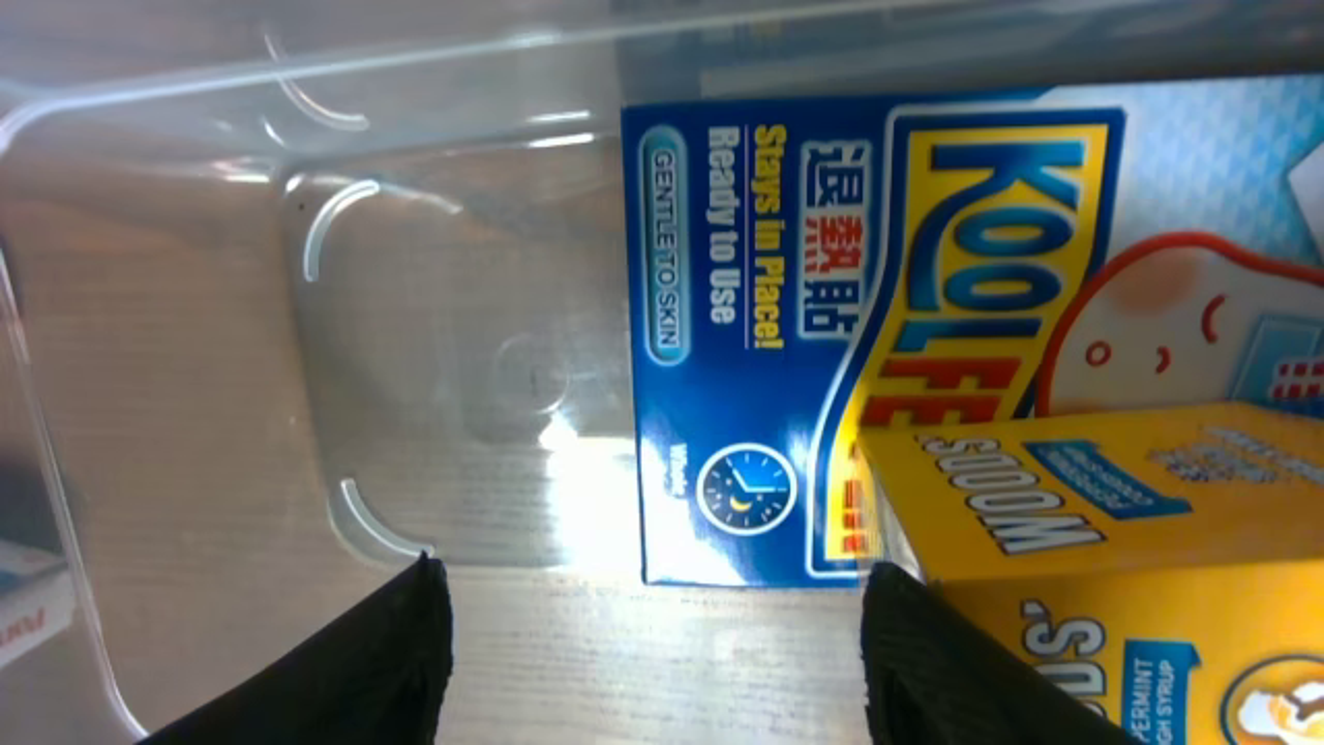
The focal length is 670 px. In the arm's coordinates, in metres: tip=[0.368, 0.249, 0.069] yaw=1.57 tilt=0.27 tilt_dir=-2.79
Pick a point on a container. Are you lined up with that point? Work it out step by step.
Container: pixel (315, 214)
Where the gripper would land: (685, 462)
Offset right in the picture: about -0.096 m
Offset up in the picture: about 0.059 m
Picture right, in the arm's axes = (cos(yaw), sin(yaw)) = (cos(1.57), sin(1.57)) = (0.001, 1.000)
Picture up, in the arm's axes = (-sin(yaw), cos(yaw)) = (-1.000, 0.001)
Move = offset right * picture right + offset up * picture up = -0.096 * (0.001, 1.000) + 0.059 * (-1.000, 0.001) = (-0.059, -0.096) m
Target = tip + move = (0.368, 0.249) + (-0.059, -0.096) = (0.309, 0.153) m
Distance to move = sqrt((-0.059)^2 + (-0.096)^2) = 0.113 m
Lined up (within 0.02 m)? 0.113 >= 0.02, so no
